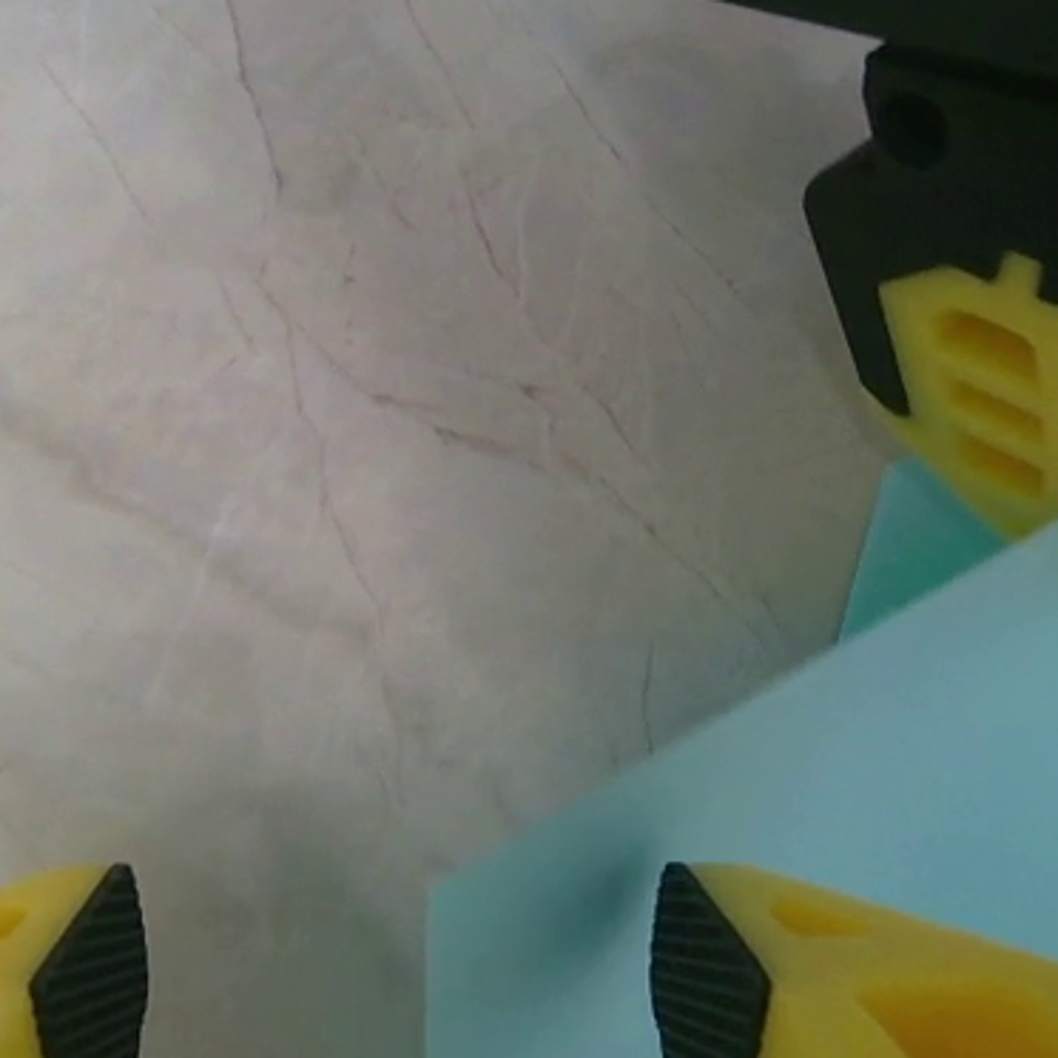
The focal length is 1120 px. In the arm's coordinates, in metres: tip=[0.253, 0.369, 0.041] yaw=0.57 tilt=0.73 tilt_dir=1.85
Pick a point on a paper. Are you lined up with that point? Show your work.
Paper: at (1036, 769)
Spot straight below the gripper: (331, 889)
Offset right in the image ≈ 0.084 m
Offset up in the image ≈ 0.011 m
Image right, in the arm's axes = (cos(yaw), sin(yaw)) = (cos(0.57), sin(0.57)) = (0.842, 0.540)
Image up, in the arm's axes = (-sin(yaw), cos(yaw)) = (-0.540, 0.842)
Move = offset right × image right + offset up × image up = 0.084 × (0.842, 0.540) + 0.011 × (-0.540, 0.842) = (0.065, 0.055) m
Target = tip + move = (0.253, 0.369) + (0.065, 0.055) = (0.318, 0.424) m
Length of the move = √(0.065² + 0.055²) = 0.085 m
Lined up (within 0.02 m)? 0.085 ≥ 0.02, so no
